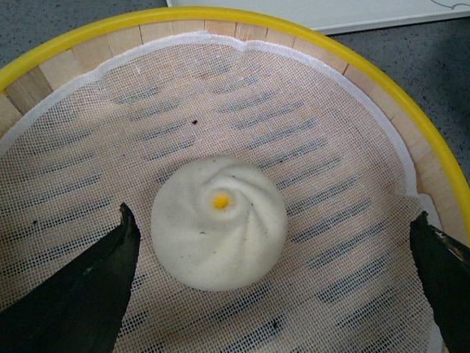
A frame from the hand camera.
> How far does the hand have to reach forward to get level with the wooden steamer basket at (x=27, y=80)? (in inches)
2.6 in
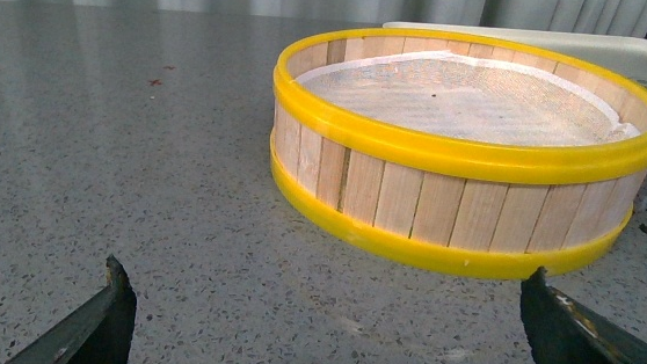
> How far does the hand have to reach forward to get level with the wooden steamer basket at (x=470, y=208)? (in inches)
3.7 in
